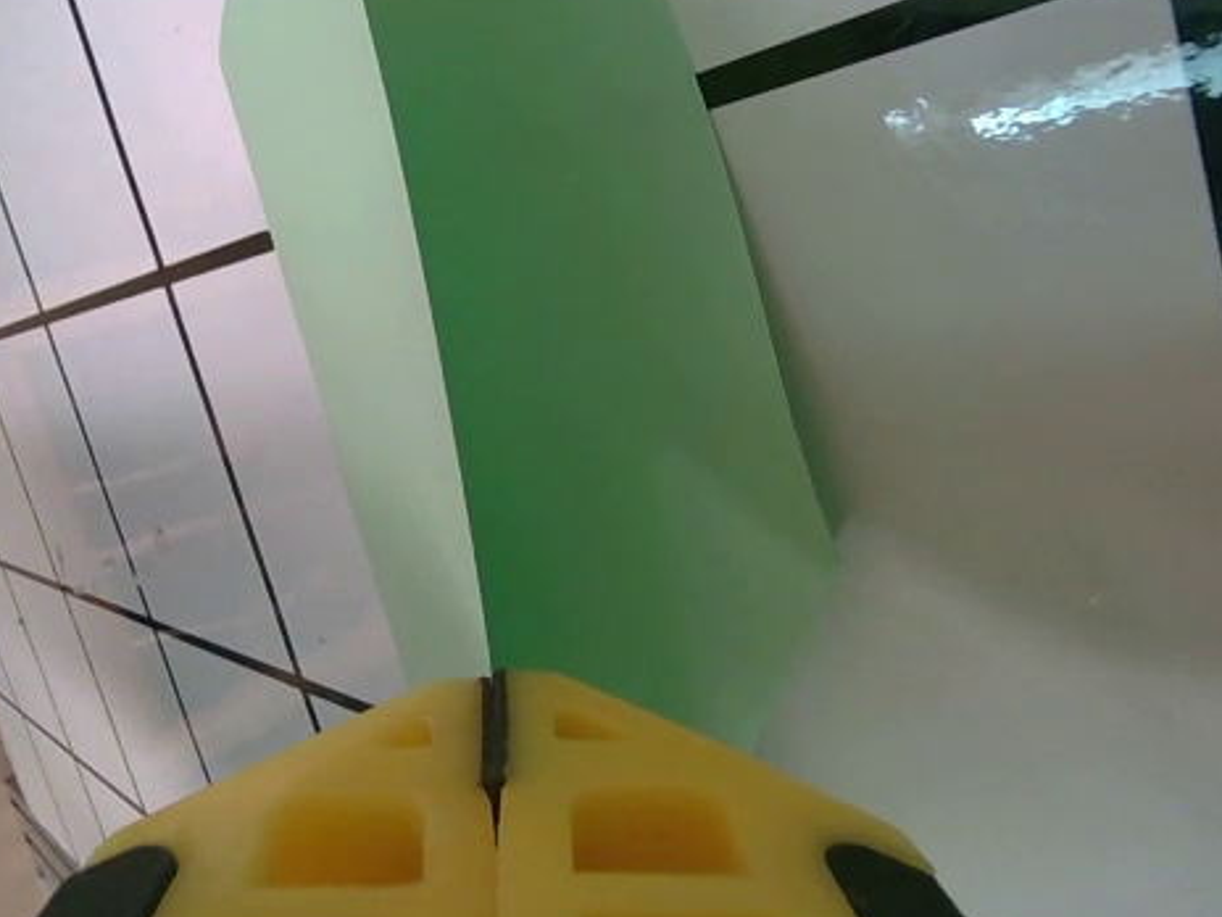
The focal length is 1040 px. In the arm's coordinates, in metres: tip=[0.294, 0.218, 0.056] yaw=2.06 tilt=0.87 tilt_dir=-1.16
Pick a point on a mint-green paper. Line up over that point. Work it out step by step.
Mint-green paper: at (535, 167)
Going straight down, the gripper lands at: (769, 558)
Error right in the image ~ -0.035 m
Error up in the image ~ 0.039 m
Image right, in the arm's axes = (cos(yaw), sin(yaw)) = (cos(2.06), sin(2.06)) = (-0.470, 0.883)
Image up, in the arm's axes = (-sin(yaw), cos(yaw)) = (-0.883, -0.470)
Move = error right * image right + error up * image up = -0.035 * (-0.470, 0.883) + 0.039 * (-0.883, -0.470) = (-0.018, -0.049) m
Goal = tip + move = (0.294, 0.218) + (-0.018, -0.049) = (0.276, 0.169) m
Length of the move = sqrt((-0.018)**2 + (-0.049)**2) = 0.052 m
Already lined up (within 0.02 m)? 0.052 >= 0.02, so no
